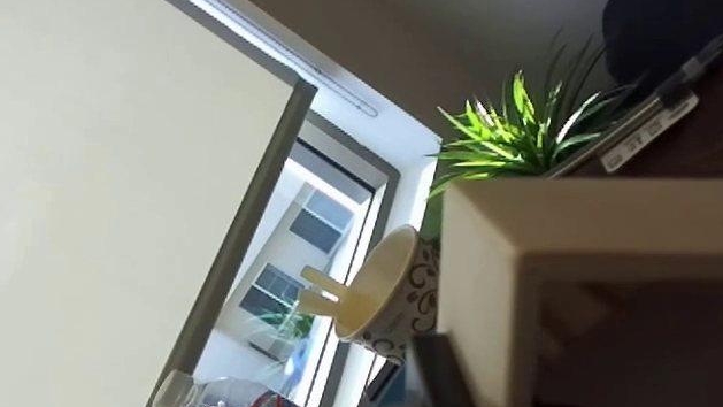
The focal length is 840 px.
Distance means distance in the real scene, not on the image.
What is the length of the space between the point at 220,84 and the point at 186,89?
0.285 feet

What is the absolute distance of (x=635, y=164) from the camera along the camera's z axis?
62.2cm

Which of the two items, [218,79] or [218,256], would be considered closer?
[218,256]

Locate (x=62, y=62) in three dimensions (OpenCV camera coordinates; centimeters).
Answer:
(-52.0, -24.4, 147.0)

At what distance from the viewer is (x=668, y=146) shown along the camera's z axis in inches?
23.61

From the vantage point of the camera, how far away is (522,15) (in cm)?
216.1

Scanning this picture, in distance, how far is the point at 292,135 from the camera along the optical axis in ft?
5.742

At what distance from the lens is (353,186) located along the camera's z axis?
2.152m

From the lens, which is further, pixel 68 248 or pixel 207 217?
pixel 207 217

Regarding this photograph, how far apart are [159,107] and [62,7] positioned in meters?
0.244

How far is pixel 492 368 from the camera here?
12.6 centimetres

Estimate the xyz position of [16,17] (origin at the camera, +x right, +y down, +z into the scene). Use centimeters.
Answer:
(-59.3, -31.7, 145.5)

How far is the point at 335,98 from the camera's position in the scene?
6.573 ft

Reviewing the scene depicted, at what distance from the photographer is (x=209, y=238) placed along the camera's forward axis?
4.870 feet

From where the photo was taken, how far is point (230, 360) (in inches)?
68.18

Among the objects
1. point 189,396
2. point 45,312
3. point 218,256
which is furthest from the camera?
point 218,256

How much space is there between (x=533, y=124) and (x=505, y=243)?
1.610 m

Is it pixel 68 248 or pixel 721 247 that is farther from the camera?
pixel 68 248

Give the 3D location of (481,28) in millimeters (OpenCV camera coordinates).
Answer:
(294, -433, 2187)

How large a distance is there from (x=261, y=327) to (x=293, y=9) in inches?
28.08

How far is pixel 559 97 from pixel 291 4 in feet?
2.093

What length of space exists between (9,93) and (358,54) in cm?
86.8

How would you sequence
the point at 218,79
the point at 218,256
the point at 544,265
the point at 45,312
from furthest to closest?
the point at 218,79 > the point at 218,256 > the point at 45,312 > the point at 544,265
